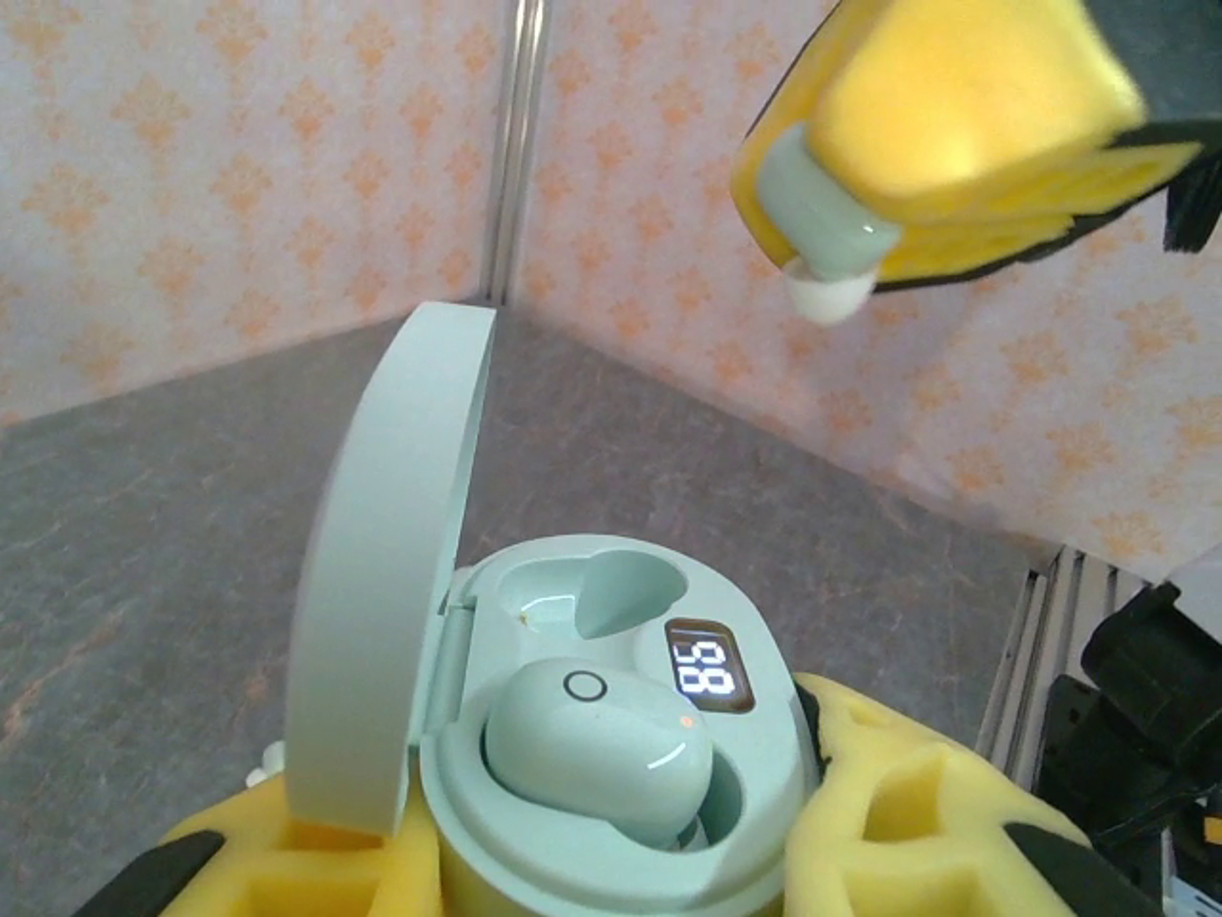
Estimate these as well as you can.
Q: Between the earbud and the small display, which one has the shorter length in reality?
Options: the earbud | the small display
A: the small display
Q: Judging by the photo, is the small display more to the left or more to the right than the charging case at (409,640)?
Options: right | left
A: right
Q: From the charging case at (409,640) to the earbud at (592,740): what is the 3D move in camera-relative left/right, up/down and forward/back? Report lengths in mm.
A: Right by 14 mm / down by 10 mm / forward by 8 mm
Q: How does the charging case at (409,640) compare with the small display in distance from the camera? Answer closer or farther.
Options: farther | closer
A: closer
